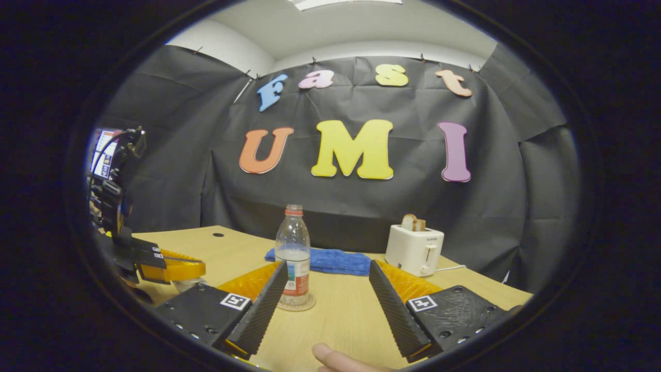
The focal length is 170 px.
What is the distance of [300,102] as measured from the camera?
85.4cm

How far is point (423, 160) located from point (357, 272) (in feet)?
1.735

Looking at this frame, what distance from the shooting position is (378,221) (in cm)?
63.5

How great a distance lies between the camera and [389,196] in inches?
24.72

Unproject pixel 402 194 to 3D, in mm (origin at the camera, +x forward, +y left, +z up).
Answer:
(610, -281, -17)

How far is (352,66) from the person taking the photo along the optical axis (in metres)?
0.794

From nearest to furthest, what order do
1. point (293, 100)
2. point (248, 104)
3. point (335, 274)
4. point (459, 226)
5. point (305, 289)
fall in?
point (305, 289), point (335, 274), point (459, 226), point (293, 100), point (248, 104)

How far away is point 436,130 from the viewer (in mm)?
570

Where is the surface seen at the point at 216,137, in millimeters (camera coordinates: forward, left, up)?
(984, 889, 464)

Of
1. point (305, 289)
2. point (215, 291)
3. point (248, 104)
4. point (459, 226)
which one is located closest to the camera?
point (215, 291)

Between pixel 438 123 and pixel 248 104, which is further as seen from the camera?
pixel 248 104

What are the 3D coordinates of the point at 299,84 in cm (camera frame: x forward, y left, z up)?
(89.4, 21.9, 81.2)

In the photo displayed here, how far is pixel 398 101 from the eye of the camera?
2.205 ft

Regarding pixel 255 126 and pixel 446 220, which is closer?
pixel 446 220

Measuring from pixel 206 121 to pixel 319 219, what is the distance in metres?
1.186

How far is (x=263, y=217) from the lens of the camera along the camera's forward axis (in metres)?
0.786

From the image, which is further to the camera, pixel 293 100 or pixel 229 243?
pixel 293 100

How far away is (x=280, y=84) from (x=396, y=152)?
3.409 feet

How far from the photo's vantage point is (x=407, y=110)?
648 mm

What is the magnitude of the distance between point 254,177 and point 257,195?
0.387 ft

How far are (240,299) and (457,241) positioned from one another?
2.454ft

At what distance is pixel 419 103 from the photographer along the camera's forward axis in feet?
2.060

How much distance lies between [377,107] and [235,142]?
906 millimetres
